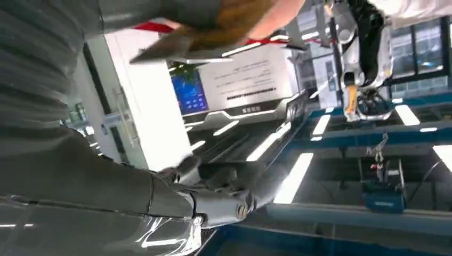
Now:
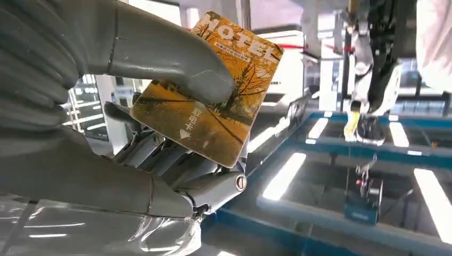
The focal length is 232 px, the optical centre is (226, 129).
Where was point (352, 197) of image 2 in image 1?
[369, 185]
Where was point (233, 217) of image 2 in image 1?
[244, 231]
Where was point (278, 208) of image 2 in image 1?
[293, 212]
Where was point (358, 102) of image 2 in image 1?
[351, 74]
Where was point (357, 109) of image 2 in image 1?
[352, 82]
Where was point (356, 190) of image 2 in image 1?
[373, 177]
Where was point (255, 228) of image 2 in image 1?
[269, 240]
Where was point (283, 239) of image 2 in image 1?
[303, 247]
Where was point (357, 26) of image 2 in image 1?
out of view
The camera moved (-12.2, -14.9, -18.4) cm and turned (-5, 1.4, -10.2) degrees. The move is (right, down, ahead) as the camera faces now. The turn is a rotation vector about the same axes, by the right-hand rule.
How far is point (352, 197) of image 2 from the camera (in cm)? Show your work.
In image 1: (369, 185)
Lens distortion: small
With the camera's turn undone = (369, 185) rotated by (5, -1.4, 10.2) degrees = (348, 186)
Shift in y = 186 - 197 = -11 px
Pixels from centre = 186 - 129 = 57 px
Depth = (focal length * move down - pixels from centre * move ahead) / shift = (232 * (-14.9) - 57 * (-18.4)) / (-11) = (-3456.8 - (-1048.8)) / (-11) = -2408 / (-11) = 218.9 cm
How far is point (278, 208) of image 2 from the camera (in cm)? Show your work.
In image 1: (293, 212)
Lens distortion: small
With the camera's turn undone = (293, 212) rotated by (5, -1.4, 10.2) degrees = (272, 199)
Shift in y = 199 - 208 = -9 px, too small to triangulate
Depth by eye ~ 263.2 cm
